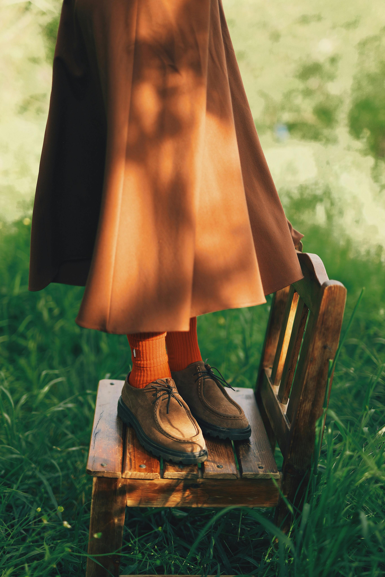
Question: How broad is the orange ribbed sock at [148, 358]? Roughly is fine. Don't use digits.
Answer: Seven centimetres

Question: check: width of the suede lace-up shoe at [163, 421] < 5 centimetres? True or false?
Answer: False

Question: What's the distance from my viewpoint to the chair seat? Roughly is fine. Don't use digits.
Answer: One hundred twelve centimetres

Question: Based on this photo, what's the distance between the orange ribbed sock at [148, 358] and the chair seat at [182, 478]? Roughly is fine. Don't use digits.
Answer: Twenty-five centimetres

